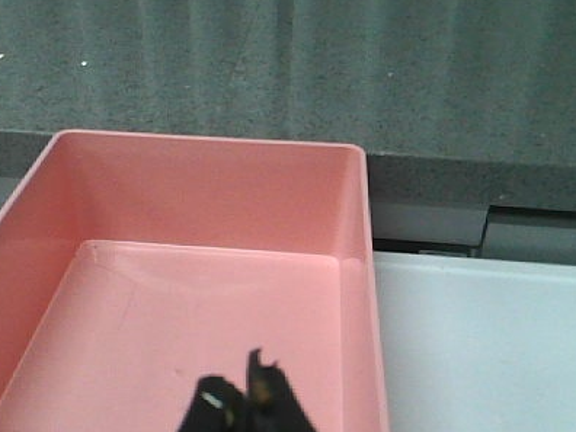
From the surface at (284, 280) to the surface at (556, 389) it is 8.0 in.
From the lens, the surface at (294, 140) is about 23.1 in away.
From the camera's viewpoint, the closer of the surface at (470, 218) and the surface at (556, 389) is the surface at (556, 389).
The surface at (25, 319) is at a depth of 19.1 in.
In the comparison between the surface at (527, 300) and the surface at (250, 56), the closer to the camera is the surface at (527, 300).
